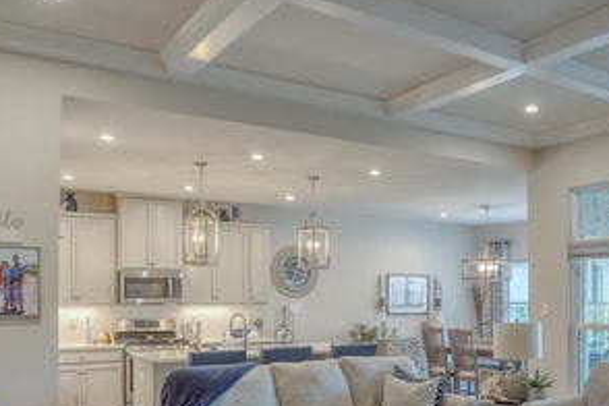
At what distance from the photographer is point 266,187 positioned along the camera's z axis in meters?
8.10

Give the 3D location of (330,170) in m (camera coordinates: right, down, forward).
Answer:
(0.30, -0.31, 6.95)

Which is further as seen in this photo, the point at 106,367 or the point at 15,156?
the point at 106,367

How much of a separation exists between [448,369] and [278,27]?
5.49m

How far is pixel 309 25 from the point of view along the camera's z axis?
4106 mm

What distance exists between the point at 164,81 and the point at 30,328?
6.01 ft

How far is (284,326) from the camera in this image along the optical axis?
955 centimetres

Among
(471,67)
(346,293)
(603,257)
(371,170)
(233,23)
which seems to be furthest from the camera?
(346,293)

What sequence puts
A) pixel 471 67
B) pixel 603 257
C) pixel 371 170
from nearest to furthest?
pixel 471 67
pixel 603 257
pixel 371 170

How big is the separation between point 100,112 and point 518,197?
5523 millimetres

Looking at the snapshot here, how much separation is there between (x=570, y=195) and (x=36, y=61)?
447 cm

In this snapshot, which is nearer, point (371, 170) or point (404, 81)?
point (404, 81)

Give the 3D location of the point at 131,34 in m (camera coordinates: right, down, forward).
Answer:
(-0.99, -0.99, 4.47)

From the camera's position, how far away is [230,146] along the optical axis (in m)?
5.99

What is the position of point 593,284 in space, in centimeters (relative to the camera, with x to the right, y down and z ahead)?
(274, 76, 583)

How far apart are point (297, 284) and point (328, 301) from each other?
61 cm

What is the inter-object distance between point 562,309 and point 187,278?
4.88 meters

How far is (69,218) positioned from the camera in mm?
8327

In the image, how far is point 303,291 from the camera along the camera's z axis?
9756 millimetres

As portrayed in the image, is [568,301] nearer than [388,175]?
Yes

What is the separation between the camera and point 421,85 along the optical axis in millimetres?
5116

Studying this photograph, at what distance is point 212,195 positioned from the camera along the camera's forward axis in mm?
8812

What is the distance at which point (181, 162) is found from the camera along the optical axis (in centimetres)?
676
